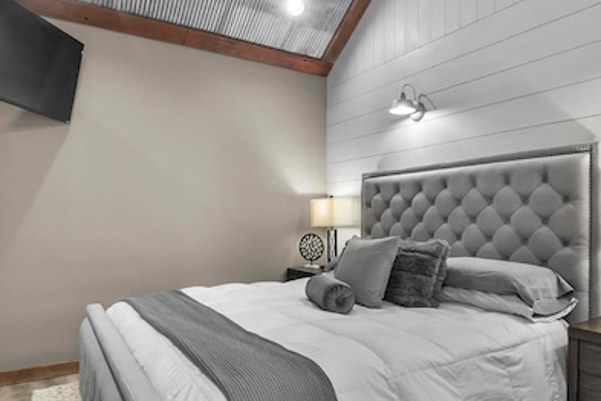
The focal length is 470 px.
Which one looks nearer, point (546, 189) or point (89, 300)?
point (546, 189)

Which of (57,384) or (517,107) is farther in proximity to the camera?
(57,384)

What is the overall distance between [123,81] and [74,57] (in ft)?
1.27

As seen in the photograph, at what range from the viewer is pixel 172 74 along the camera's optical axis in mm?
4145

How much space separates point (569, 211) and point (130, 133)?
3299 millimetres

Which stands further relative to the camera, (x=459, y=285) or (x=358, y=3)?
(x=358, y=3)

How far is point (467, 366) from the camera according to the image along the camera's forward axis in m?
1.72

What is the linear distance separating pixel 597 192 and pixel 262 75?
3.15m

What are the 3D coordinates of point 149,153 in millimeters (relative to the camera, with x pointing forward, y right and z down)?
(4038, -1228, -382)

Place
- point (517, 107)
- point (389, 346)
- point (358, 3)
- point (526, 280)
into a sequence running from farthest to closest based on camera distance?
point (358, 3) > point (517, 107) > point (526, 280) > point (389, 346)

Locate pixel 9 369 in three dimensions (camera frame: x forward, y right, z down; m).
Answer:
(3.56, -2.03, 1.20)

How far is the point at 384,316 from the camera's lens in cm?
222

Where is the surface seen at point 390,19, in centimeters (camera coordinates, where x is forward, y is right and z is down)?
(399, 79, -157)

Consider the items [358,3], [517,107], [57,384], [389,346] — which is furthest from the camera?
[358,3]

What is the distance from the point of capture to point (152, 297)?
2.75 m

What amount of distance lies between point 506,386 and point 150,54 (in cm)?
365

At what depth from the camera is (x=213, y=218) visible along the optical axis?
14.0ft

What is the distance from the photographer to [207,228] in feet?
13.9

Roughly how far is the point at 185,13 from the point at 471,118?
251 centimetres

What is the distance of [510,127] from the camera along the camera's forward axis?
288 cm

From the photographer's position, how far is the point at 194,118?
13.8 ft

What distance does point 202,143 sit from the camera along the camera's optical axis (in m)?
4.24

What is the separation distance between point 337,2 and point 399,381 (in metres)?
3.62
